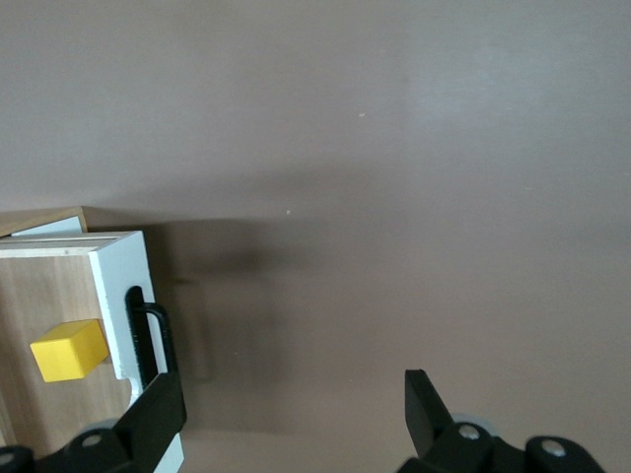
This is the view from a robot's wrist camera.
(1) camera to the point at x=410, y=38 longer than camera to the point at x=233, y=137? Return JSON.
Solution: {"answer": false}
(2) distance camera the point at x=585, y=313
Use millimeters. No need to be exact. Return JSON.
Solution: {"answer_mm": 485}
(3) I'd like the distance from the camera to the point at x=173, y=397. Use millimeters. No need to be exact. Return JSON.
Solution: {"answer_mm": 142}
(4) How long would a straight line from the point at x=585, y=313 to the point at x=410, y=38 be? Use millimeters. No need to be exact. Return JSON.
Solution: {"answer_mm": 406}
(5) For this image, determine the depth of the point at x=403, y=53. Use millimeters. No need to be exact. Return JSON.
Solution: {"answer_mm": 442}
